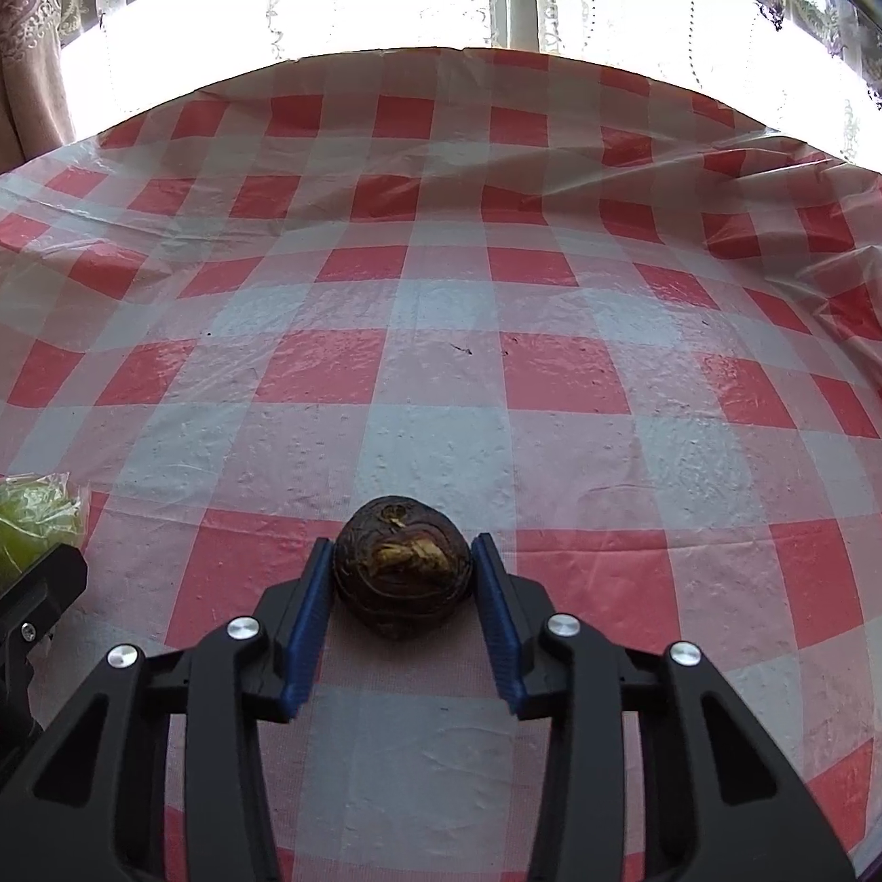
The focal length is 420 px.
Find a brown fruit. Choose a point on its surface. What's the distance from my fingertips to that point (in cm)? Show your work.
Where the fingertips would meet: pixel (408, 561), depth ≈ 12.9 cm
Brown fruit: pixel (404, 574), depth ≈ 10.5 cm
Ahead = object depth - fingertip depth = 10.5 - 12.9 = -2.4 cm
Right of the fingertips ≈ -0.1 cm
Down from the fingertips ≈ -0.3 cm
Straight-line distance = √(ahead² + right² + down²) = √((-2.4)² + (-0.1)² + (-0.3)²) = 2.4 cm
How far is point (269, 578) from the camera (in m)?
0.13
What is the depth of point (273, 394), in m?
0.19
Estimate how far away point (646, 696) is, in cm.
6.2
